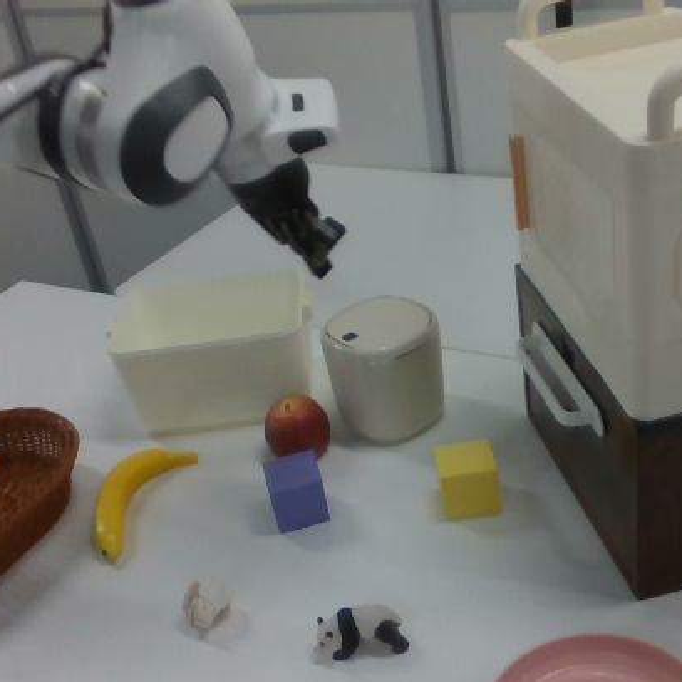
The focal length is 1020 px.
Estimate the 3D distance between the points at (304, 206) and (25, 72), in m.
0.26
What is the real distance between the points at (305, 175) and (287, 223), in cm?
5.4
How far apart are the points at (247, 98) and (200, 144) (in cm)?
7.7
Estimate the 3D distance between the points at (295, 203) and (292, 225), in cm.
3.8
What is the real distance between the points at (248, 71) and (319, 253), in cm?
21.6
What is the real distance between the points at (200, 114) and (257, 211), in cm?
16.9
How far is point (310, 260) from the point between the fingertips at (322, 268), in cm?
3.3
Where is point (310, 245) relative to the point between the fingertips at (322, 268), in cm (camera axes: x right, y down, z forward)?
-0.8, -1.7, -4.8
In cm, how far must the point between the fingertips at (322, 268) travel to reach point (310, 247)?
5.3
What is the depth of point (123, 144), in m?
0.75
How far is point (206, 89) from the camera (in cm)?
78.0
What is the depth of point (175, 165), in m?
0.78
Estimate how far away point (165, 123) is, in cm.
75.8
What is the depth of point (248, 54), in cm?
82.2
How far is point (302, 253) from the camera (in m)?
1.04
